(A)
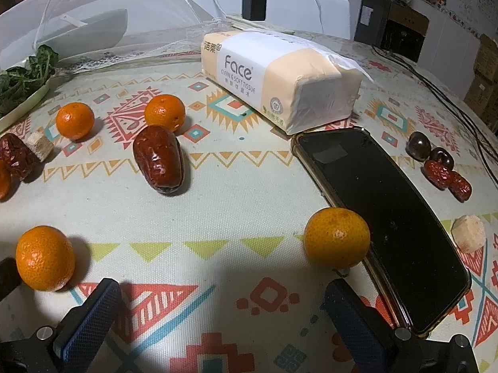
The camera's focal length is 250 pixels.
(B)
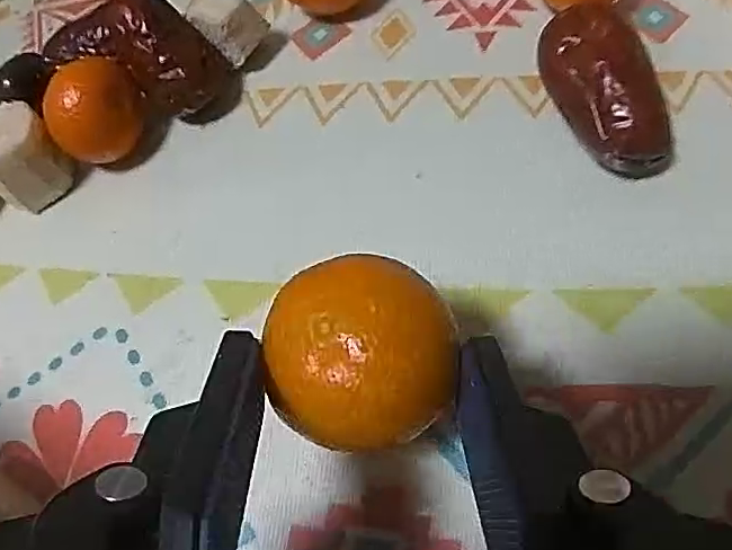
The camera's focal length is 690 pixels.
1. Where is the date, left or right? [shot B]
Right.
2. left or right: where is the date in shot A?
Left.
